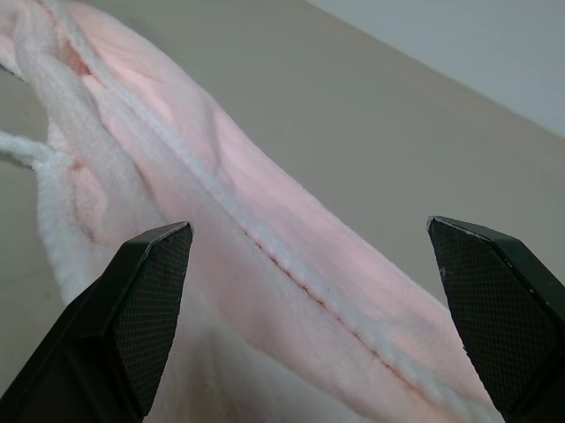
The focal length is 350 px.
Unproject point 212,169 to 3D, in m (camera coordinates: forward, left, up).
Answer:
(0.208, 0.039, 0.025)

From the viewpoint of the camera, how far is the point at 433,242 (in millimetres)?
103

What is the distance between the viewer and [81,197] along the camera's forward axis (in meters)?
0.152

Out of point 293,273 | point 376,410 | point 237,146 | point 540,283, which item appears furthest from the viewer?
point 237,146

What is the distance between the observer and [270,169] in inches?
9.20

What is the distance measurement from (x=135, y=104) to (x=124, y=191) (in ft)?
0.216

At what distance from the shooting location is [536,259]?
0.235ft

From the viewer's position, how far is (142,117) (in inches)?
7.62

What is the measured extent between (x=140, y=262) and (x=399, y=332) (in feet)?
0.453

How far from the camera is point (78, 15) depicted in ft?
0.794

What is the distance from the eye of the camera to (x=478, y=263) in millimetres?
79

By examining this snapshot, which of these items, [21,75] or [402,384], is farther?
[21,75]

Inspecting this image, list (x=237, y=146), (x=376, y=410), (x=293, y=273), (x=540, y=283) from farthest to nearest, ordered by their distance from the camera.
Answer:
(x=237, y=146)
(x=293, y=273)
(x=376, y=410)
(x=540, y=283)

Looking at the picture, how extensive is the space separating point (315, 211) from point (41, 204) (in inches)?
5.70

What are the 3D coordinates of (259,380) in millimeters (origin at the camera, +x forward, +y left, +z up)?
(113, 6, -55)

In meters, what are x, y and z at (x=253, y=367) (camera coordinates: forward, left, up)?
(0.116, 0.008, -0.052)

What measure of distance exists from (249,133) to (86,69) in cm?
11.4

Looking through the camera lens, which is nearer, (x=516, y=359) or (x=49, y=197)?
(x=516, y=359)

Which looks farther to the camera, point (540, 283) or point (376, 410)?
point (376, 410)

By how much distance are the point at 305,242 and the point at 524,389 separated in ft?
0.438

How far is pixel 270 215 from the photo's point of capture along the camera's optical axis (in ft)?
0.657

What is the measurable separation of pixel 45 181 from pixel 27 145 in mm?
34

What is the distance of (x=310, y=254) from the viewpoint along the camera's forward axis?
0.615 feet
